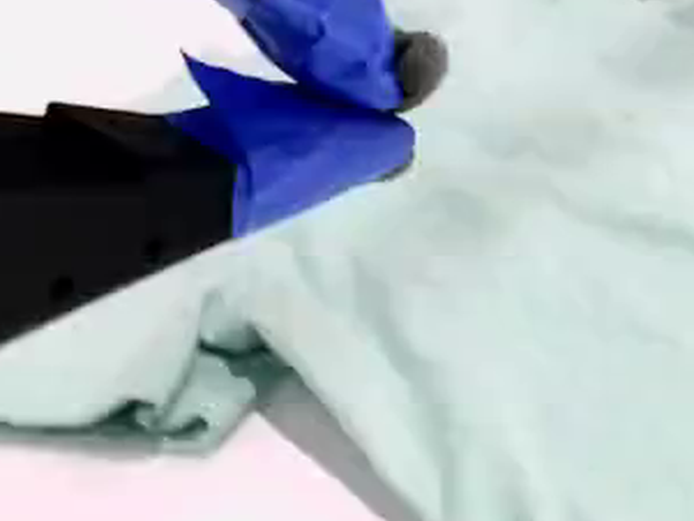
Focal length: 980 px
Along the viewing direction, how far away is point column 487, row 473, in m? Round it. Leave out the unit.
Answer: 0.16
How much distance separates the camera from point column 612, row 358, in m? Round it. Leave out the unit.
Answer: 0.17
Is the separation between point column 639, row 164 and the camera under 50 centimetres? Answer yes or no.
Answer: Yes
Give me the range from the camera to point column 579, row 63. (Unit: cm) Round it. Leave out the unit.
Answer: 24
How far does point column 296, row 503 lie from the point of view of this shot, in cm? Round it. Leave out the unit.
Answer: 17
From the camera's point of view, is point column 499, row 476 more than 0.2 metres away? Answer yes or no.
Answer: No
